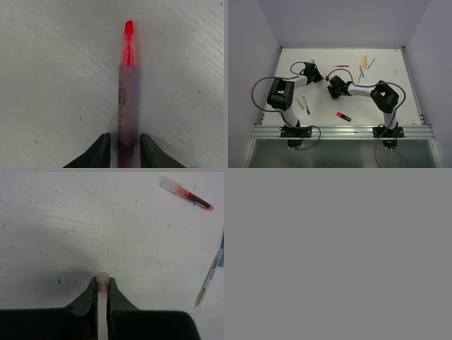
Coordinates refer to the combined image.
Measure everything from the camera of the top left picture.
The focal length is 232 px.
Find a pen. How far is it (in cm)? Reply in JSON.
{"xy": [127, 103], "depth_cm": 14.1}
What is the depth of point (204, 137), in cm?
14.4
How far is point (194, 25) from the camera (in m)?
0.131
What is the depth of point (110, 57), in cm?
14.3
